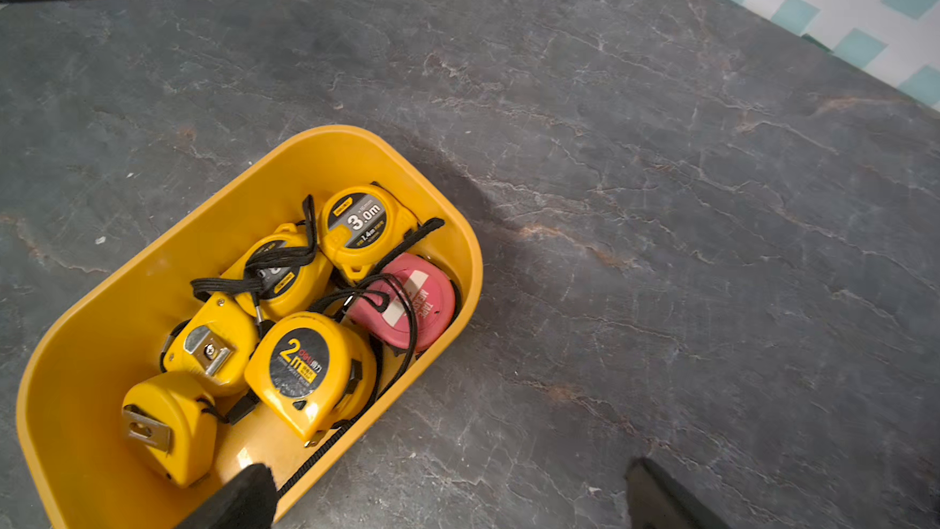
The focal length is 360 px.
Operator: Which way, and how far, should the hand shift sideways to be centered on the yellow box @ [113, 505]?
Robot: Left 17.7 cm
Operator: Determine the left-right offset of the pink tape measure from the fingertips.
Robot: Left 1.7 cm
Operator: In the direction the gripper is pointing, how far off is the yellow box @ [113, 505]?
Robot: 5.7 cm
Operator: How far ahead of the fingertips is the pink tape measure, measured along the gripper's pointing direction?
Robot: 15.7 cm
